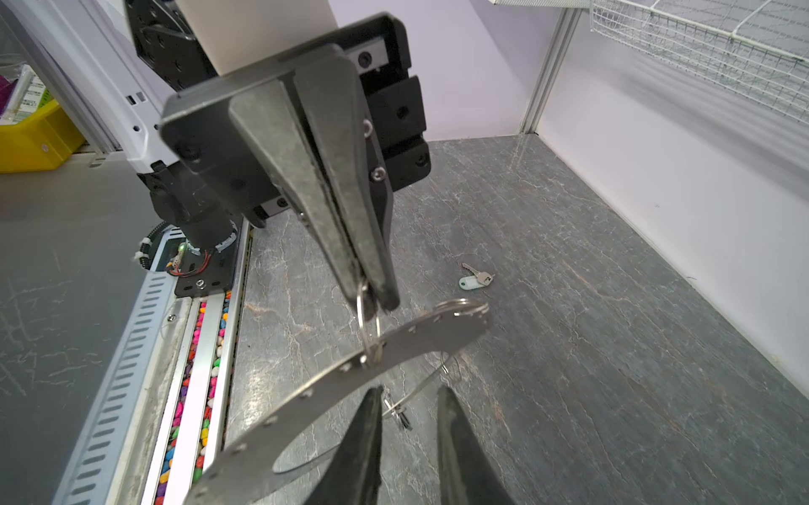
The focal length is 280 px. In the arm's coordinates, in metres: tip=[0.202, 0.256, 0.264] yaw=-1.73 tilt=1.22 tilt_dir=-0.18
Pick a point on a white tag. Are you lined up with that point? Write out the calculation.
White tag: pixel (472, 281)
Where the gripper would land if it went straight down: (387, 486)
Gap right in the picture ≈ 0.124 m
Gap up in the picture ≈ 0.238 m
Picture right, in the arm's axes = (cos(yaw), sin(yaw)) = (cos(-1.73), sin(-1.73)) = (-0.159, -0.987)
Picture up, in the arm's axes = (-sin(yaw), cos(yaw)) = (0.987, -0.159)
Move = gap right * picture right + gap up * picture up = 0.124 * (-0.159, -0.987) + 0.238 * (0.987, -0.159) = (0.215, -0.160) m
New position = tip + move = (0.202, 0.256) + (0.215, -0.160) = (0.417, 0.096) m
Length of the move = sqrt(0.215^2 + (-0.160)^2) = 0.268 m
Lined up (within 0.02 m)? 0.268 >= 0.02, so no
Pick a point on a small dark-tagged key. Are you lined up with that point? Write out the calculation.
Small dark-tagged key: pixel (400, 415)
Where the gripper would land if it went straight down: (387, 486)
Gap right in the picture ≈ 0.012 m
Gap up in the picture ≈ 0.058 m
Picture right, in the arm's axes = (cos(yaw), sin(yaw)) = (cos(-1.73), sin(-1.73)) = (-0.159, -0.987)
Picture up, in the arm's axes = (-sin(yaw), cos(yaw)) = (0.987, -0.159)
Move = gap right * picture right + gap up * picture up = 0.012 * (-0.159, -0.987) + 0.058 * (0.987, -0.159) = (0.055, -0.021) m
New position = tip + move = (0.202, 0.256) + (0.055, -0.021) = (0.257, 0.235) m
Length of the move = sqrt(0.055^2 + (-0.021)^2) = 0.059 m
Lined up (within 0.02 m)? 0.059 >= 0.02, so no
